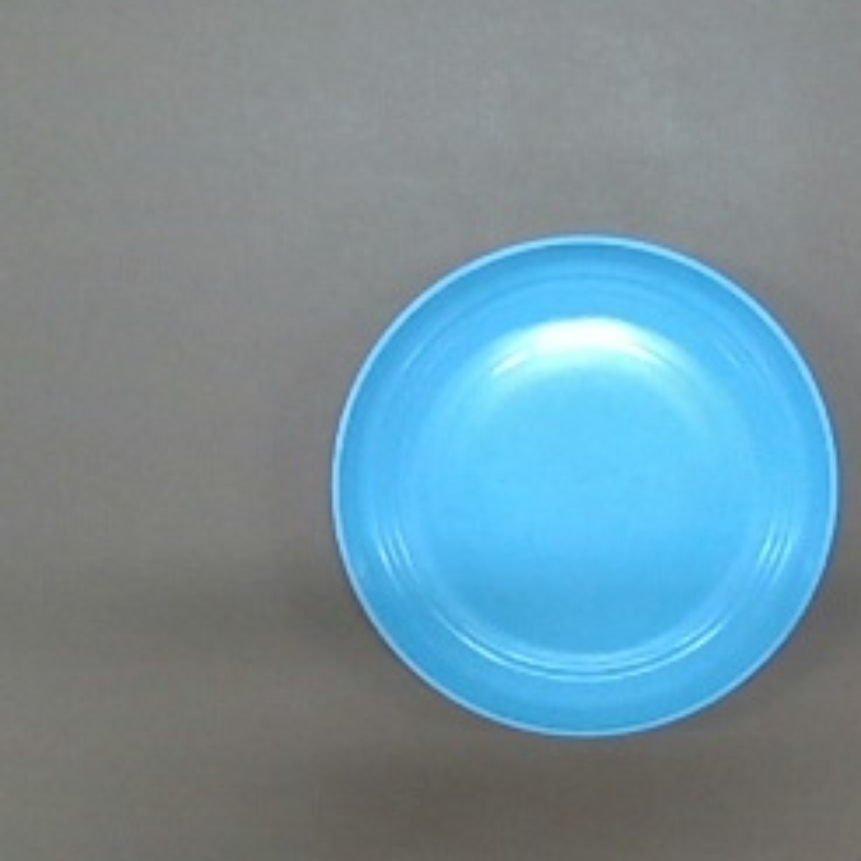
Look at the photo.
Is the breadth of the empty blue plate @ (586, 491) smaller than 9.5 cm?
nope
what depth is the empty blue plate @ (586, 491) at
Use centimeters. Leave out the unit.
55.2
